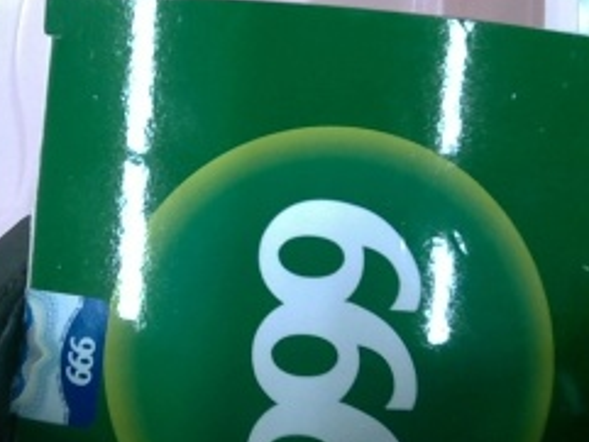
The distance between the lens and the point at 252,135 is 7 centimetres.
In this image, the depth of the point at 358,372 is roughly 7 centimetres.
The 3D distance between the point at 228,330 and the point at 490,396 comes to 4 centimetres.
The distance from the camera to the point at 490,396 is 7 centimetres.
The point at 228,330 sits 7 centimetres from the camera.
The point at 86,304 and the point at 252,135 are 3 centimetres apart.
